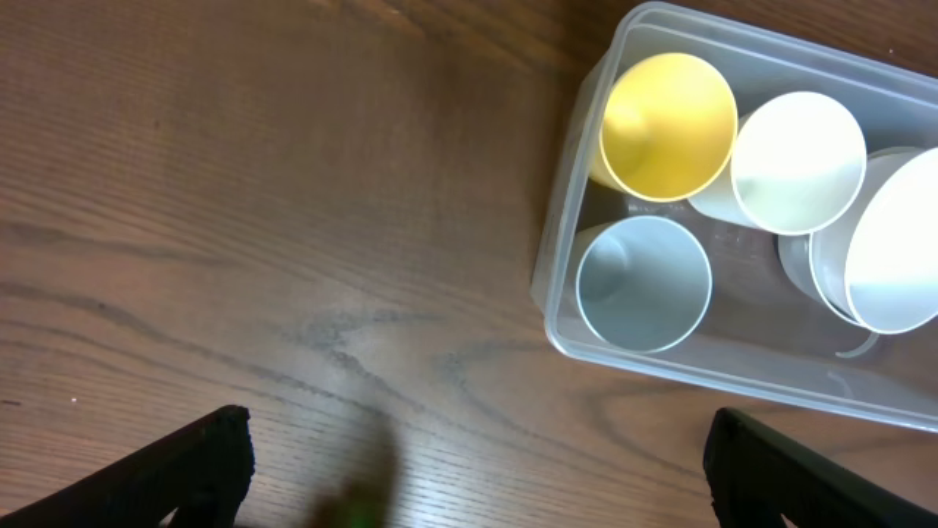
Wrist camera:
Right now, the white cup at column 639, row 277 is 10 in from the gripper tips.
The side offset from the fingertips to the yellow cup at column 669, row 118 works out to 5 in right.
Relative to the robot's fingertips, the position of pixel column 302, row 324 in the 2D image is higher.
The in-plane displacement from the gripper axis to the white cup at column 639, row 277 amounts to 4 in right and 3 in down.
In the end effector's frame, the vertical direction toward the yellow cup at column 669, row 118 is up.
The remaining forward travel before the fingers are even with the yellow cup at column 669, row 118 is 9 in.
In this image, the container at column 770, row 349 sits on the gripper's right.
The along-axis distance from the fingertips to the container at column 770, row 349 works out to 9 in.
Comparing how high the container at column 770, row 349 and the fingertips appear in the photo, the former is higher.
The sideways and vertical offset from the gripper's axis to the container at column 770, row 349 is 9 in right and 6 in down.
